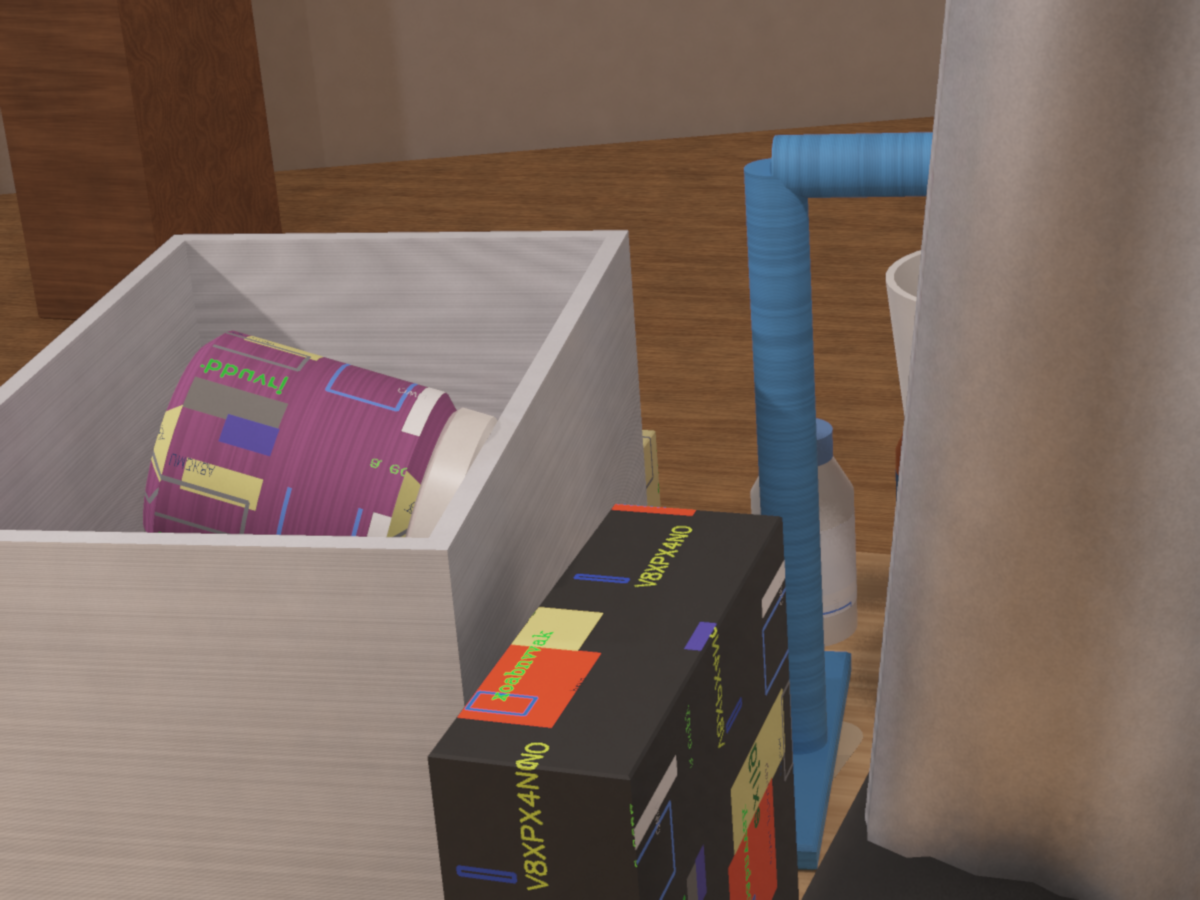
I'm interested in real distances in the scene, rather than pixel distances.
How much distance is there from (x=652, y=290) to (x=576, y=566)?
2.757 meters

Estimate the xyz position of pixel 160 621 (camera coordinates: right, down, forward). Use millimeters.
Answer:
(-135, 53, 685)

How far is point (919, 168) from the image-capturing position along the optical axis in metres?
0.821

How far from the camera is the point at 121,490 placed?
89.4 centimetres

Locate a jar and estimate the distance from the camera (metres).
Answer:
(304,447), 0.713 metres

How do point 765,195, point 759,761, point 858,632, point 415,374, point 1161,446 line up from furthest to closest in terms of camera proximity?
point 858,632 → point 415,374 → point 765,195 → point 759,761 → point 1161,446

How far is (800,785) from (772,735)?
0.199 m

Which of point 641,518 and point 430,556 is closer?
point 430,556

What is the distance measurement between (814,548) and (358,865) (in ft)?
0.875

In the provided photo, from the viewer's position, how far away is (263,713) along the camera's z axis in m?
0.691

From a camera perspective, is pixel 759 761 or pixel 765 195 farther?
pixel 765 195

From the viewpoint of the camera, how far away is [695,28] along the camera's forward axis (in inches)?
162.88

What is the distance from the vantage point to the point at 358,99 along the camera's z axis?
415.8 cm

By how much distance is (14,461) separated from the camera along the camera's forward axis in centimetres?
80.2

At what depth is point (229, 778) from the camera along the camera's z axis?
704 mm

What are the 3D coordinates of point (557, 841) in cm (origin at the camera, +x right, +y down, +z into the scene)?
(-1.1, 10.4, 59.0)

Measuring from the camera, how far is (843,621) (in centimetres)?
104.1

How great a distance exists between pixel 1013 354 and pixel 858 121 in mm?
3869
